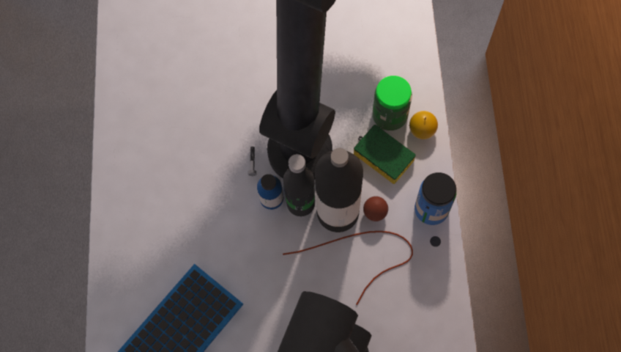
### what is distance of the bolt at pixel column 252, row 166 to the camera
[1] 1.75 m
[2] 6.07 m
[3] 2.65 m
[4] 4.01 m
[1]

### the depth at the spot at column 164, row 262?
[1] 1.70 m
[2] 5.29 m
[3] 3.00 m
[1]

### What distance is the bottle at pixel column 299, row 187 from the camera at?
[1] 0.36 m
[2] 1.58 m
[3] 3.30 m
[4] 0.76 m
[2]

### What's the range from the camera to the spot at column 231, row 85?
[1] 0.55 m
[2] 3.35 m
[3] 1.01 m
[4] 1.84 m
[4]

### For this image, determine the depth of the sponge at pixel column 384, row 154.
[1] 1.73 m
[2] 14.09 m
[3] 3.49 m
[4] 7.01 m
[1]

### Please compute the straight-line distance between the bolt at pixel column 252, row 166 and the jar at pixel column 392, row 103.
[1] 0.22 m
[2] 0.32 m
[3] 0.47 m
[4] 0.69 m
[2]

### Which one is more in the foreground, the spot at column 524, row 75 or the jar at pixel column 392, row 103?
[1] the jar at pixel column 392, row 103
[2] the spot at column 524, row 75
[1]

